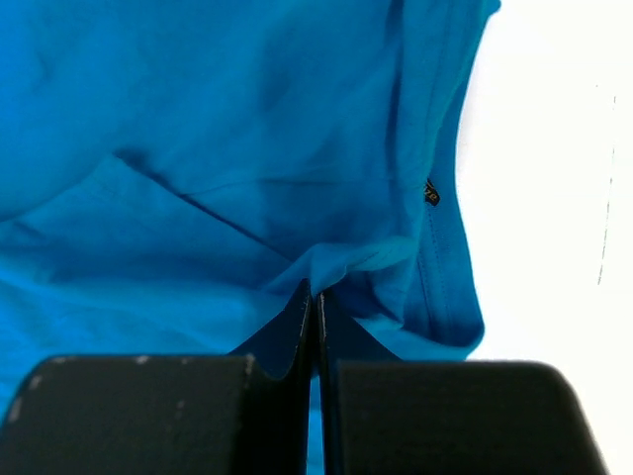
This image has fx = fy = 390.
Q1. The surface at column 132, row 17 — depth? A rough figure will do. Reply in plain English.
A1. That's 0.15 meters.

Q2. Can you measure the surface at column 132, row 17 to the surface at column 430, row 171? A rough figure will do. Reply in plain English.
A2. Approximately 0.14 meters.

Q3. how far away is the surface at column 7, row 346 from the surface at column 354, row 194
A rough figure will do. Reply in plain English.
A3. Close to 0.18 meters.

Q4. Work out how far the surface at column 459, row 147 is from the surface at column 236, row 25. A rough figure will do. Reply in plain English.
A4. About 0.11 meters, straight-line.

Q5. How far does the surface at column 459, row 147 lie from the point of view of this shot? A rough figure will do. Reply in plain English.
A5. The camera is 0.17 meters from the surface at column 459, row 147.

